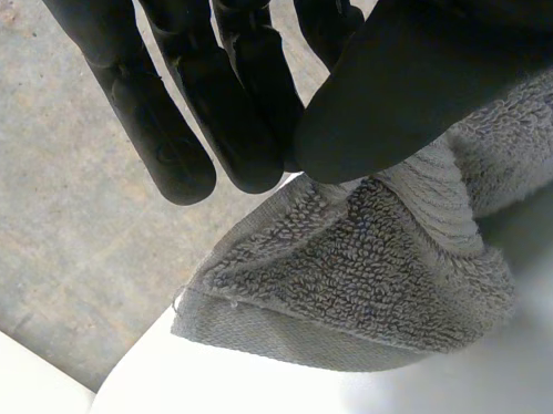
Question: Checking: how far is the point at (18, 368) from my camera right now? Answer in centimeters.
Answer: 56.4 cm

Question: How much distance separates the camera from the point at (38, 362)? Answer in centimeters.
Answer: 60.3 cm

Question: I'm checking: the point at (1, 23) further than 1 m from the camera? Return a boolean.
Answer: False

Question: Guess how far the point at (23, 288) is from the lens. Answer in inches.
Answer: 24.1 in

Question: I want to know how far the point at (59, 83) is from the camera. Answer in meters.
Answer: 0.585 m

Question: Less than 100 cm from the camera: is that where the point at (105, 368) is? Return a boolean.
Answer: True

